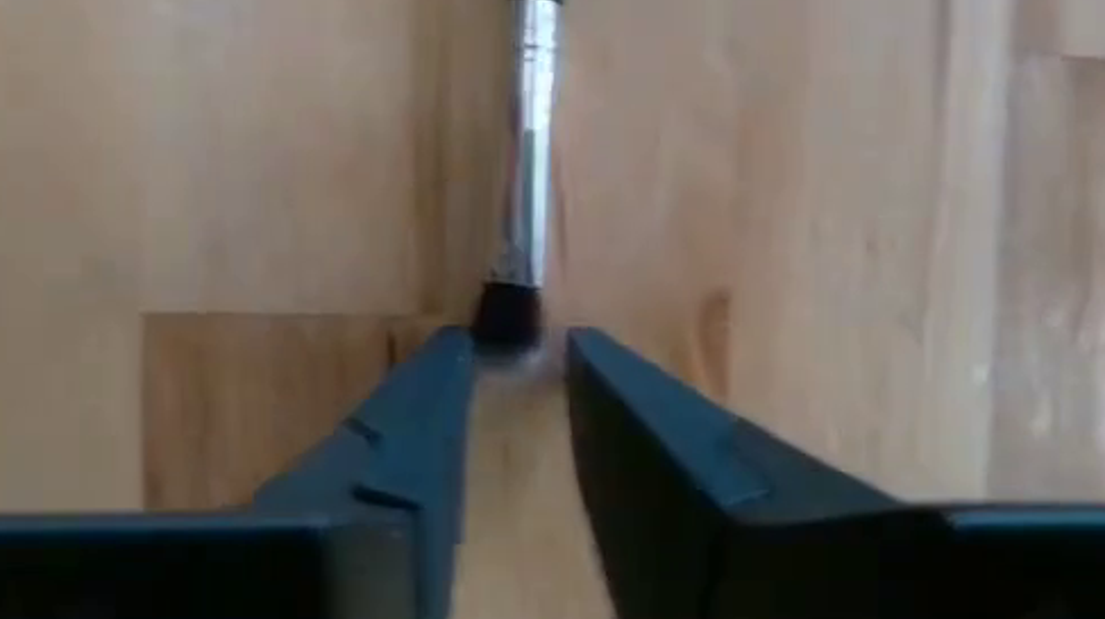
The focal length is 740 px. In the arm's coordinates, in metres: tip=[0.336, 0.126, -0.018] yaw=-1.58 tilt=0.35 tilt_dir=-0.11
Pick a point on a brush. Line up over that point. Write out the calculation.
Brush: at (511, 304)
Going straight down, the gripper lands at: (528, 352)
Gap right in the image ~ -0.003 m
Gap up in the image ~ 0.008 m
Image right, in the arm's axes = (cos(yaw), sin(yaw)) = (cos(-1.58), sin(-1.58)) = (-0.009, -1.000)
Image up, in the arm's axes = (-sin(yaw), cos(yaw)) = (1.000, -0.009)
Move = gap right * image right + gap up * image up = -0.003 * (-0.009, -1.000) + 0.008 * (1.000, -0.009) = (0.008, 0.003) m
Target = tip + move = (0.336, 0.126) + (0.008, 0.003) = (0.344, 0.129) m
Length of the move = sqrt(0.008**2 + 0.003**2) = 0.009 m
Lined up before the move (within 0.02 m)? 0.009 < 0.02, so yes
